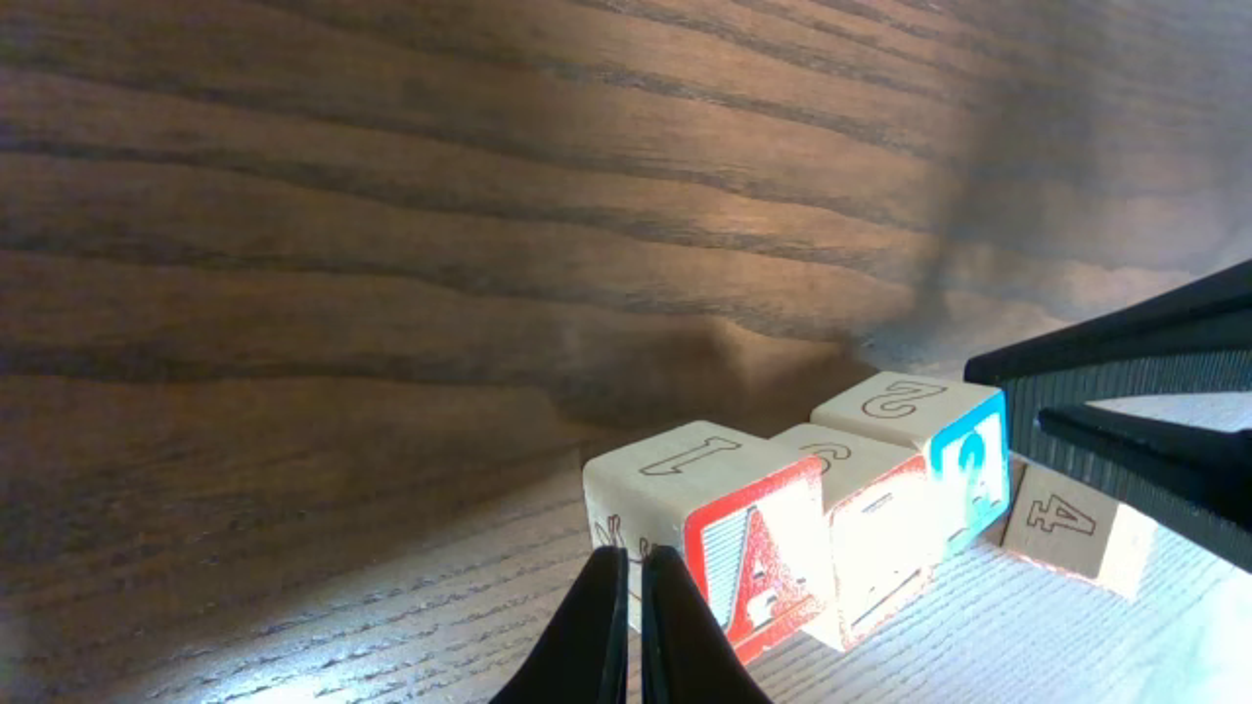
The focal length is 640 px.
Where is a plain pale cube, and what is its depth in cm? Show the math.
Pixel: (875, 487)
Endpoints: (846, 433), (878, 624)
Size in the image = √((878 − 846)² + (624 − 433)²) = 194 px
Real size ≈ 3.7 cm
Depth = focal length × real size / size in the image = 640 × 3.7 / 194 = 12.2 cm
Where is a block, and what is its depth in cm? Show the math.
Pixel: (936, 417)
Endpoints: (876, 376), (1007, 508)
Size in the image = √((1007 − 876)² + (508 − 376)²) = 186 px
Real size ≈ 4.1 cm
Depth = focal length × real size / size in the image = 640 × 4.1 / 186 = 14.1 cm
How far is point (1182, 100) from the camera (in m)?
0.254
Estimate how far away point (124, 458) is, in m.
0.078
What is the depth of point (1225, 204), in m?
0.296
